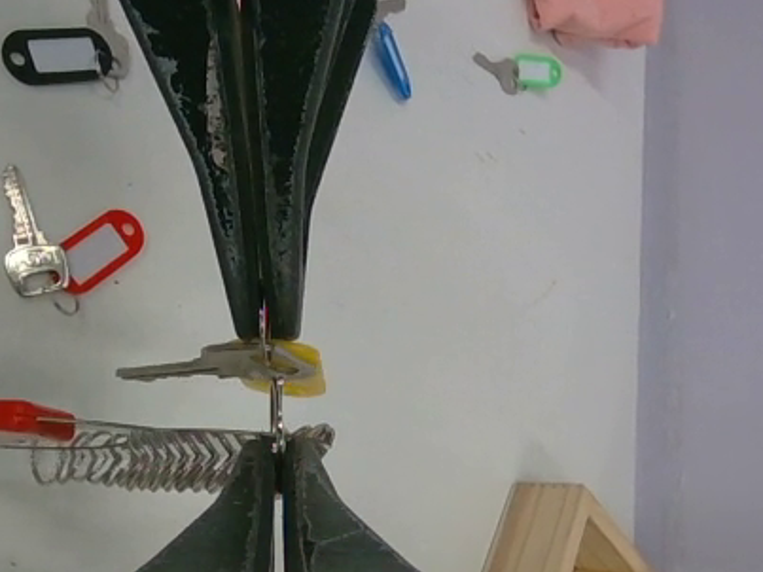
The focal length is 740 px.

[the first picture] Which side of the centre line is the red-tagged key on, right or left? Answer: left
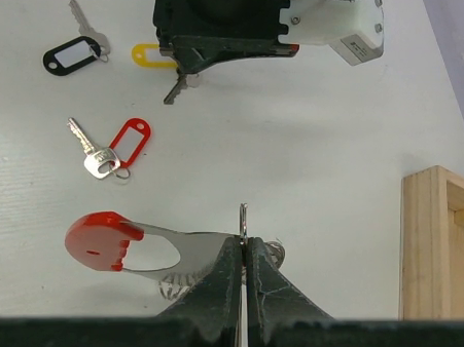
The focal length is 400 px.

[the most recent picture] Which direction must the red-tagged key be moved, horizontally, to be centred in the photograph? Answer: right
